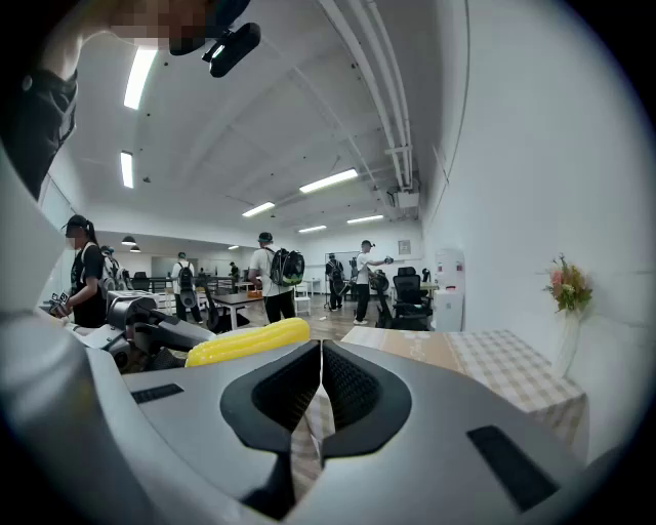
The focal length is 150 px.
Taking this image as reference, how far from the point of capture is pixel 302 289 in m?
4.191

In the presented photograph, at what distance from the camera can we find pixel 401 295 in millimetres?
2444

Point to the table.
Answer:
(483, 359)

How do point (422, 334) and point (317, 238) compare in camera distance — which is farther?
point (317, 238)

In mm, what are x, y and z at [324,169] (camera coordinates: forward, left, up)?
(3259, 8, 2170)

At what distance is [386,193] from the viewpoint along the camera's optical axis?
3.371 m

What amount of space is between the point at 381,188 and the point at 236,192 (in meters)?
4.003

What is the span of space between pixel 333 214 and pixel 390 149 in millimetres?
3644

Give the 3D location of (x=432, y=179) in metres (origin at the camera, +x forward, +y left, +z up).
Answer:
(2.129, -1.834, 1.420)

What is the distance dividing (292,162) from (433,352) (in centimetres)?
376.5

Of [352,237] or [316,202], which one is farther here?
[352,237]

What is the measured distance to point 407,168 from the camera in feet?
7.028

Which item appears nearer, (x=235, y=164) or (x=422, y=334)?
(x=422, y=334)

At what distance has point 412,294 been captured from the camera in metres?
2.393

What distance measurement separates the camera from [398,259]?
4.952 meters

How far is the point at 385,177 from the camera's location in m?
3.232

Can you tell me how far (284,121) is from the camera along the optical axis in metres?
2.000

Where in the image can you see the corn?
[249,342]

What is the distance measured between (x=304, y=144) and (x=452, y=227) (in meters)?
2.861
